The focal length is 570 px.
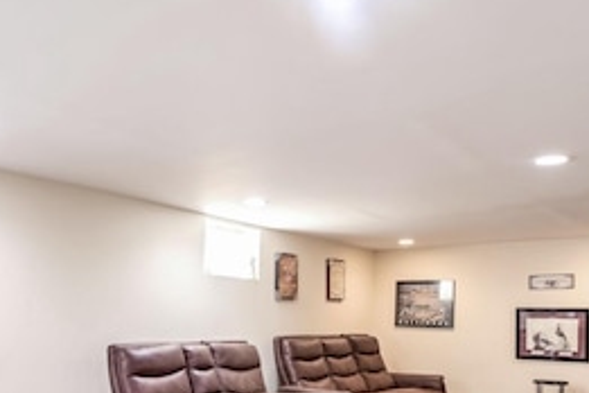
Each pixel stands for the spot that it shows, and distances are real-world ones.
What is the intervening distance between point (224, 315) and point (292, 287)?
1051mm

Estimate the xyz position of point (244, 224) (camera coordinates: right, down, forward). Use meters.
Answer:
(-0.51, 0.31, 5.53)

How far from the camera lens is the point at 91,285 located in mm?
3937

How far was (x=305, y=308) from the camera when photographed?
6.24 meters

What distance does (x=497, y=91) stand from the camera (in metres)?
2.52

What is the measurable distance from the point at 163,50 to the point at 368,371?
5.00 meters

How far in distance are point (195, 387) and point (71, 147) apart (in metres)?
2.00

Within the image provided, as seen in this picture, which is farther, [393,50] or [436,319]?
[436,319]

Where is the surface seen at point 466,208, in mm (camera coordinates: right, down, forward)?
(1347, 153, 4945)

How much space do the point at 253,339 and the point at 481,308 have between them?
2.87 metres

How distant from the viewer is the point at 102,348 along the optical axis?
12.9 ft

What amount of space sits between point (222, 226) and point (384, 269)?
3.03m

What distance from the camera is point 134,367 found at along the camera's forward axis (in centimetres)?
369

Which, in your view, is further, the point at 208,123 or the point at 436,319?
the point at 436,319

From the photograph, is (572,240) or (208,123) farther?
(572,240)

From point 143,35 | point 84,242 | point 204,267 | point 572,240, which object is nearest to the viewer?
point 143,35

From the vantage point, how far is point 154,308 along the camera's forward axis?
14.5ft

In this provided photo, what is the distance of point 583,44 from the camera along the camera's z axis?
2130mm

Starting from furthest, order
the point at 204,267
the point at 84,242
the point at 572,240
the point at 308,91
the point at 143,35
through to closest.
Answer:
the point at 572,240 → the point at 204,267 → the point at 84,242 → the point at 308,91 → the point at 143,35

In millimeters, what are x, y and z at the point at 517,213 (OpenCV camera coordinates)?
(1830, 201, 5179)

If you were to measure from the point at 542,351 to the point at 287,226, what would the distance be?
3.10 m

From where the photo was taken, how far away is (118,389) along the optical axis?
12.0ft

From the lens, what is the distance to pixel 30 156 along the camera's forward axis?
3.25 m
